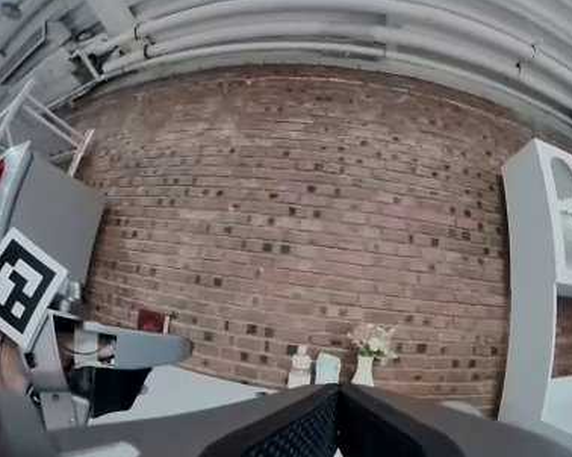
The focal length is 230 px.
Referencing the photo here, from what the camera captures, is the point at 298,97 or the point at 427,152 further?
the point at 298,97

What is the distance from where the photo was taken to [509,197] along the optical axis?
772mm

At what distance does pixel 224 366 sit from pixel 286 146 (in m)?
1.057

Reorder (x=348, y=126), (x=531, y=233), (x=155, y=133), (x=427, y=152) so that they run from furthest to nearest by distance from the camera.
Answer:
(x=155, y=133) > (x=348, y=126) > (x=427, y=152) > (x=531, y=233)

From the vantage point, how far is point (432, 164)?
0.988 meters

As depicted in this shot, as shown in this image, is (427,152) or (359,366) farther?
(427,152)

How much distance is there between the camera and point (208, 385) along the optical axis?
755mm

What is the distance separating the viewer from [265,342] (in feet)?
2.827

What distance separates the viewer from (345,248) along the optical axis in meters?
0.927

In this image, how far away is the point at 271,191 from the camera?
3.557ft

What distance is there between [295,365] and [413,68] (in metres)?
1.746

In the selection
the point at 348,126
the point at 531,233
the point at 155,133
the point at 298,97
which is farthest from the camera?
the point at 155,133

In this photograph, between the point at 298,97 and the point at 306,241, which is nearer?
the point at 306,241

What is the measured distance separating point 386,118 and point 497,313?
1.135 m

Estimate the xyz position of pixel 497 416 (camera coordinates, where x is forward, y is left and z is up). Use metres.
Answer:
(0.505, -0.890, -0.808)

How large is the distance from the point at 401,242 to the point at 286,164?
25.59 inches

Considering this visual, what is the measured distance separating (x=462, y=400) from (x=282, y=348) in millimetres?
817

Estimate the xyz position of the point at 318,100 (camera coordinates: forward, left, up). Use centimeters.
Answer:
(123.9, -15.5, 72.4)

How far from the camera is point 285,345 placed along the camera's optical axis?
0.842 metres

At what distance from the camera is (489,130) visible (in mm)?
1004

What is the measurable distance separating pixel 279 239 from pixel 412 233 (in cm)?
58.1

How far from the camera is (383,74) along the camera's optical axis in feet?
4.124

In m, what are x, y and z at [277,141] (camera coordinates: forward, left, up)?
(1.180, 0.051, 0.443)
